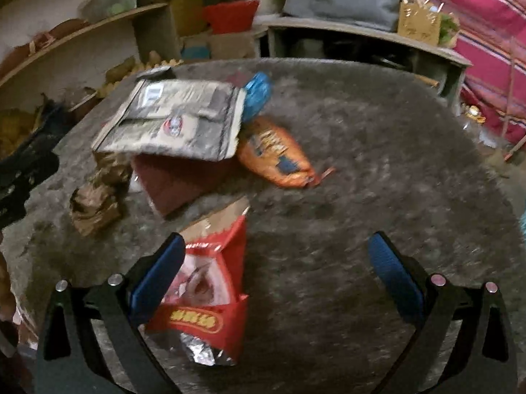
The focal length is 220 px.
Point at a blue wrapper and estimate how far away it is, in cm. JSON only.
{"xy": [257, 93], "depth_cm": 19.7}
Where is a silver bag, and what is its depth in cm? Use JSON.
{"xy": [177, 118], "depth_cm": 15.7}
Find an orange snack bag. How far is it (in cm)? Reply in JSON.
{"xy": [275, 156], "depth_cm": 19.7}
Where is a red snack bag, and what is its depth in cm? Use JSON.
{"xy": [210, 285], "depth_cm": 9.6}
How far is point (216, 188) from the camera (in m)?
0.189
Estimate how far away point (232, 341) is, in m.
0.080
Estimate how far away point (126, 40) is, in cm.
70.1
